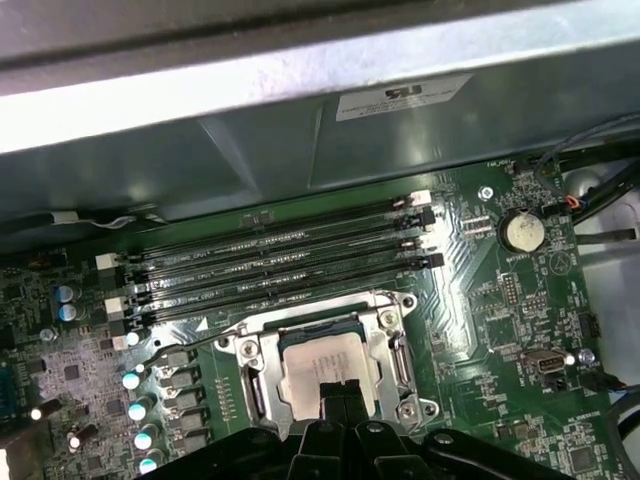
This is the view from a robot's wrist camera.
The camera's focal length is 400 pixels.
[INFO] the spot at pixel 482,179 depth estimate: 20.7 cm
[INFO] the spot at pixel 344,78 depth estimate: 5.2 cm
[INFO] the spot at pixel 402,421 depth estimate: 19.4 cm
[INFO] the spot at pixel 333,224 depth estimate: 19.9 cm
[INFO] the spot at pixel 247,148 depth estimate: 10.9 cm
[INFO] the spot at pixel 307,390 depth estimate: 19.0 cm
